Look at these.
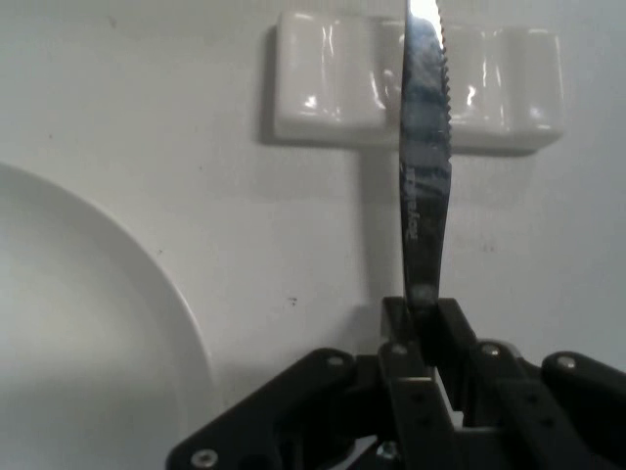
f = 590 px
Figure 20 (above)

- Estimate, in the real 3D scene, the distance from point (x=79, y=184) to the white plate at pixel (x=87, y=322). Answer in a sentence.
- My estimate is 4.6 cm.
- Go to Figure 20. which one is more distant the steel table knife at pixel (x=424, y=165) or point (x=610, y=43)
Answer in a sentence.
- I'd go with point (x=610, y=43).
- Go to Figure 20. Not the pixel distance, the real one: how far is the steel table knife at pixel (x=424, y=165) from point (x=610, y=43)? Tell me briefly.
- Looks like 10.2 cm.
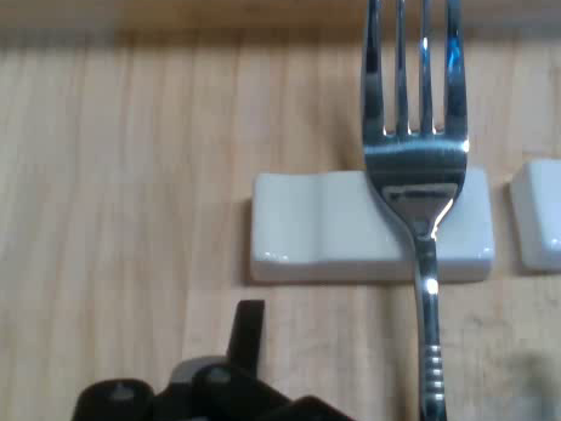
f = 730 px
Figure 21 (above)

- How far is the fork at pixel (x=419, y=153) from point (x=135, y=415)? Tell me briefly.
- Roughly 13.9 cm in a straight line.
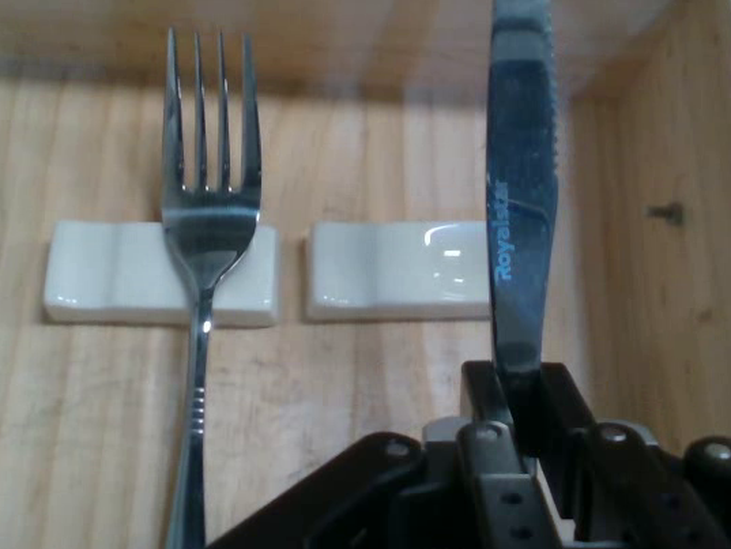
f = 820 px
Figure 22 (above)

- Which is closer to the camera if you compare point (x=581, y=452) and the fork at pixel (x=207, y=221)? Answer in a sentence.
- That would be point (x=581, y=452).
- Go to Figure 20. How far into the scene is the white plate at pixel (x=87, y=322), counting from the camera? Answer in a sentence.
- It's roughly 19.3 cm from the lens.
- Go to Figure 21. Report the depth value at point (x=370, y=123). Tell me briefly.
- About 23.3 cm.
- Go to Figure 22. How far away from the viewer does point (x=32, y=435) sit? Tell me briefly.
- Close to 27.1 cm.
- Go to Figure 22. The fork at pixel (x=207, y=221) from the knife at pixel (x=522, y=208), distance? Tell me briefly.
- Looks like 12.8 cm.
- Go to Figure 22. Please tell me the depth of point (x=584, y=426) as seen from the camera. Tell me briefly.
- Around 14.5 cm.
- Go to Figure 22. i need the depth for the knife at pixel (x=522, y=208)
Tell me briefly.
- 18.3 cm.
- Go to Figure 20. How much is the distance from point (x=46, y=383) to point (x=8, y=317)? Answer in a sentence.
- I'd say 2.4 cm.
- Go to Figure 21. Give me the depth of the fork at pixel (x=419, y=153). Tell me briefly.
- Estimated at 22.7 cm.
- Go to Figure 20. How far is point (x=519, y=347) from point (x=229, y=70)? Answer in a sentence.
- It comes to 14.3 cm.
